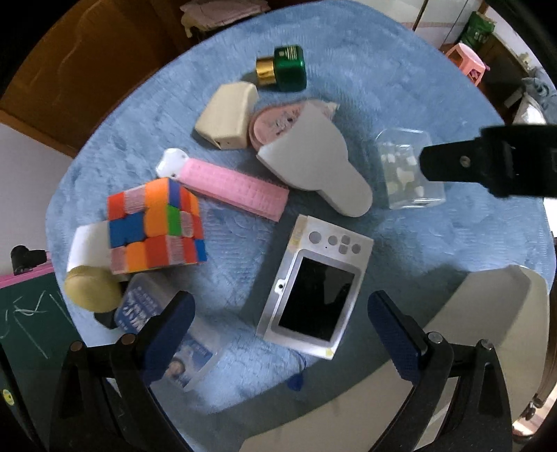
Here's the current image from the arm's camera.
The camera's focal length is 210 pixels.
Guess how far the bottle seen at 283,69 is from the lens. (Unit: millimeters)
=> about 144 mm
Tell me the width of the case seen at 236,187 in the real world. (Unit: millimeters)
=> about 23 mm
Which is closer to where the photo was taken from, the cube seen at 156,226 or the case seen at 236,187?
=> the cube
